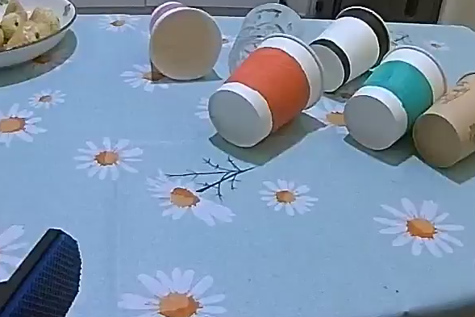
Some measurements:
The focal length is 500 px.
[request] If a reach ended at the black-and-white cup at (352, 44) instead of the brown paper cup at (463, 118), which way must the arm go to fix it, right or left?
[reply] right
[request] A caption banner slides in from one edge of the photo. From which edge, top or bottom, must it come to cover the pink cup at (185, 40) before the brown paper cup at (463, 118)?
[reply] top
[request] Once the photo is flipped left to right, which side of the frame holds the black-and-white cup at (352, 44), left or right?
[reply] left
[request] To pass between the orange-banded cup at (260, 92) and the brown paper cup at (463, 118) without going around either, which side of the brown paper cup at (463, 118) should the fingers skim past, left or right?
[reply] left
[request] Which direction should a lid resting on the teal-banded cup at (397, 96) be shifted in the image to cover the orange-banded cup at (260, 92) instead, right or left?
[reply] left
